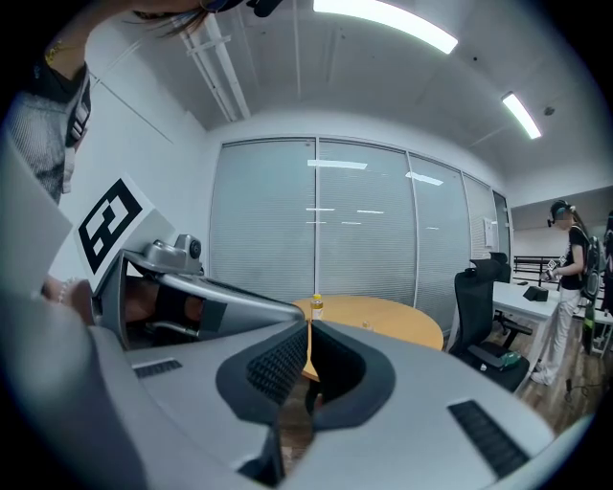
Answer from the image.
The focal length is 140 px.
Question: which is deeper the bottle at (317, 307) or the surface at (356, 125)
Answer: That would be the surface at (356, 125).

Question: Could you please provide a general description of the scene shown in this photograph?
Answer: The photograph shows an indoor office-like room viewed through a wide-angle lens, with a grey and black gripper in the foreground. Beyond it are a round wooden-topped table, a row of glass panels, and a black office chair beside a white desk. A person wearing a dark top and white trousers stands on the right.

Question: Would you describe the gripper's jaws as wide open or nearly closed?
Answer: The gripper's jaws appear nearly closed, with only a narrow gap between them.

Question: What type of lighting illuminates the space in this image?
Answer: The space is illuminated by bright, elongated white lights on the ceiling.

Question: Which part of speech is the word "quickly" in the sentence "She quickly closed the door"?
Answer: The word "quickly" is an adverb in that sentence.

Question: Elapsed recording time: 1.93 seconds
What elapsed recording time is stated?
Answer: The stated elapsed recording time is 1.93 seconds.

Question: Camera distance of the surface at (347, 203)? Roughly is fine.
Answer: I'd estimate 135 centimetres.

